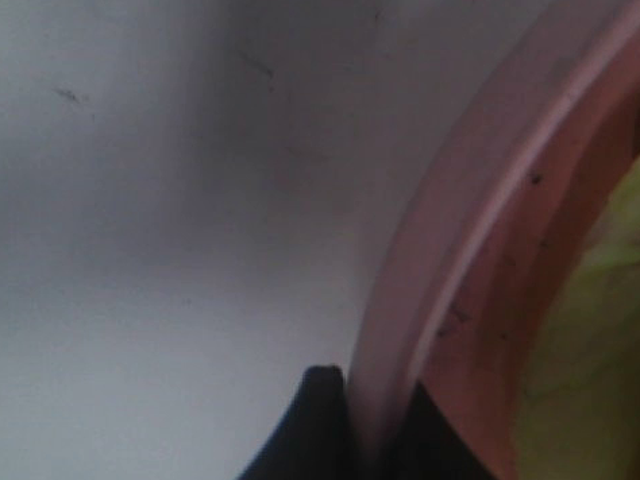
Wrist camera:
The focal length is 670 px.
Prompt: Which object lies further away from the lens, point (219, 33) or point (111, 417)?
Response: Point (111, 417) is the farther one.

Prompt: Checking: how far is point (416, 88) from my camera right now?
Response: 183 mm from the camera.

Prompt: Give the 3D distance separating point (97, 248) and point (393, 15).
Response: That's roughly 95 mm.

Prompt: Find the distance between point (122, 236) and point (416, 88).
Response: About 86 mm apart.

Prompt: Is point (301, 173) at less than 330 mm from the camera?
Response: yes

Prompt: Measure the straight-line distance from point (219, 33) to point (301, 173).
Response: Around 41 mm, point to point.

